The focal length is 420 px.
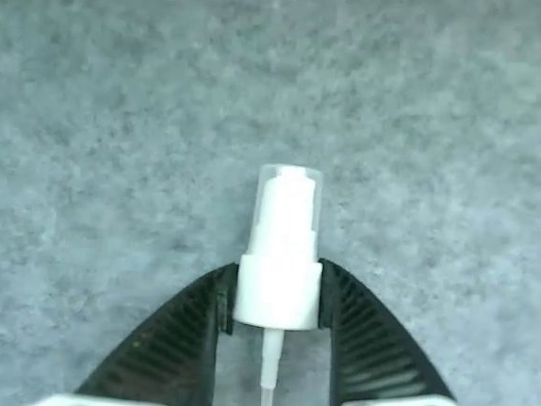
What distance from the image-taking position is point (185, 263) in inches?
5.00

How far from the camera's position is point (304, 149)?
0.12 m

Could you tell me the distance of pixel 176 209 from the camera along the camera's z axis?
0.13 meters

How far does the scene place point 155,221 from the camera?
0.420 ft

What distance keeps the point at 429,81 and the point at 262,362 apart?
9.3 cm

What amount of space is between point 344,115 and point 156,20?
0.209 ft

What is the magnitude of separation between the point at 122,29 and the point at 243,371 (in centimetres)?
10.8

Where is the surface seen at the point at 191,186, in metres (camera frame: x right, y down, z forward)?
(-0.023, -0.005, 0.127)

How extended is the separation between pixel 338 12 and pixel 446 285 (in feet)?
0.28

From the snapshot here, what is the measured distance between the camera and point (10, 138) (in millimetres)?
133

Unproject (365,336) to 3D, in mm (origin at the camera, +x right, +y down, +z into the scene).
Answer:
(20, 29, 91)

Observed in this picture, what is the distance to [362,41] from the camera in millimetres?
124

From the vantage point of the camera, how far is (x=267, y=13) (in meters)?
0.13

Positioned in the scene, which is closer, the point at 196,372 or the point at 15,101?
the point at 196,372

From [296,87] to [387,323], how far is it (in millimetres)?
71

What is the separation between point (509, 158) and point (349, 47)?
0.06 metres

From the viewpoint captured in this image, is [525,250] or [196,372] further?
[525,250]

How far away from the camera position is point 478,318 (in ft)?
0.39

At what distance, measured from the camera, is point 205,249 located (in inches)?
4.98

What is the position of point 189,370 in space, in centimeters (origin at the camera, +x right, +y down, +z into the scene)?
(-1.6, 3.3, 8.5)
